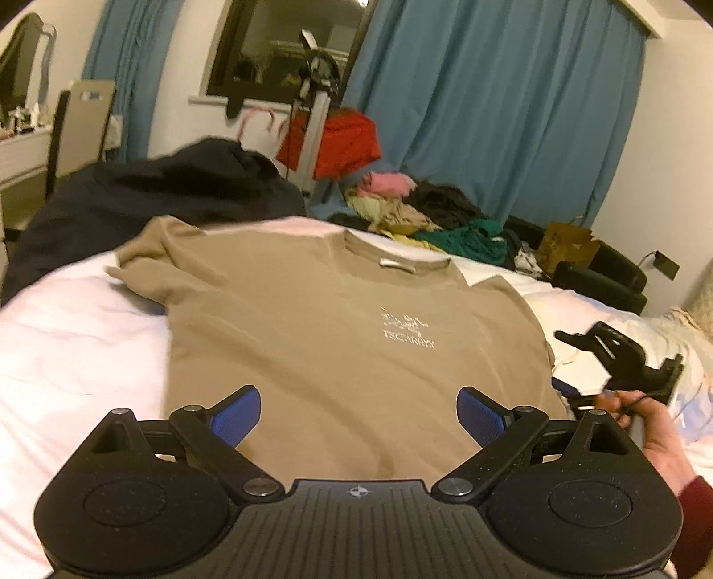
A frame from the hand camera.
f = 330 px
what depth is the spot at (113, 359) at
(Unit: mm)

around 230 millimeters

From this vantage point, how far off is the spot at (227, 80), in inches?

around 50.5 inches

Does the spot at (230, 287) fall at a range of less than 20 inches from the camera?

yes

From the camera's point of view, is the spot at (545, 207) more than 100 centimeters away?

yes

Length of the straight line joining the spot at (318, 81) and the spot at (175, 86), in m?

around 0.960 meters

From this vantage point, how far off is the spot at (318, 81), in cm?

around 80.6 centimeters

